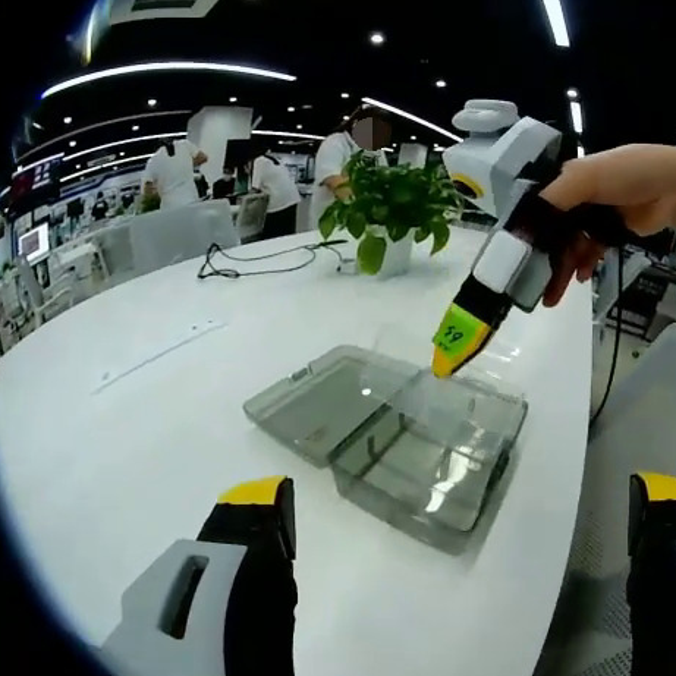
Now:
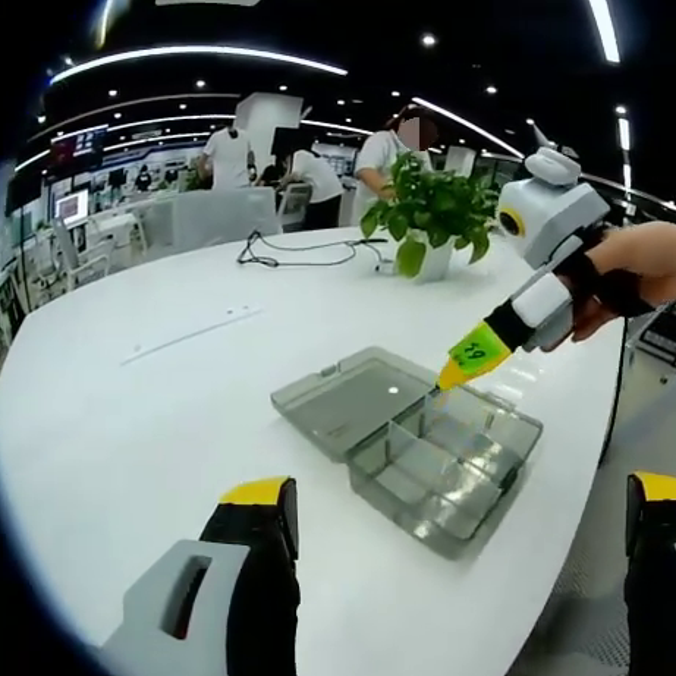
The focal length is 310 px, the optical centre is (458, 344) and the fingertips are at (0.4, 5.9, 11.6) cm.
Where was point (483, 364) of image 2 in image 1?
[465, 345]
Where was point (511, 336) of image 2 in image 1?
[484, 311]
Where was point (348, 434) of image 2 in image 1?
[327, 437]
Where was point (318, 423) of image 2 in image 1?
[295, 429]
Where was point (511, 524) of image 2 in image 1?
[509, 509]
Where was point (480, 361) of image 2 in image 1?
[461, 342]
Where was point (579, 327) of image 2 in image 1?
[549, 291]
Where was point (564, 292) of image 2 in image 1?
[524, 245]
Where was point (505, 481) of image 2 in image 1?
[497, 466]
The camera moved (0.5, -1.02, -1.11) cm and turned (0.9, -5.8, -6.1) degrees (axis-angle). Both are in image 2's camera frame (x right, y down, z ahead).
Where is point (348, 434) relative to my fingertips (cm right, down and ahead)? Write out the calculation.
Match in image 1: (327, 437)
Lens distortion: too large to triangulate
Estimated depth: about 25.7 cm
Right of the camera: about -9.9 cm
Down from the camera: about 8.1 cm
From the fingertips = (right, down, depth) - fingertips = (-9.9, 8.1, 25.7) - (0.4, 5.9, 11.6) = (-10.3, 2.2, 14.1) cm
If I closed now, would that point be between the fingertips? no
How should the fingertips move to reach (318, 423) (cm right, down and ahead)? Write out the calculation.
Match in image 1: (295, 429)
Lens distortion: too large to triangulate
Estimated depth: about 26.2 cm
Right of the camera: about -13.1 cm
Down from the camera: about 7.3 cm
From the fingertips = (right, down, depth) - fingertips = (-13.1, 7.3, 26.2) - (0.4, 5.9, 11.6) = (-13.5, 1.4, 14.6) cm
If I closed now, would that point be between the fingertips? no
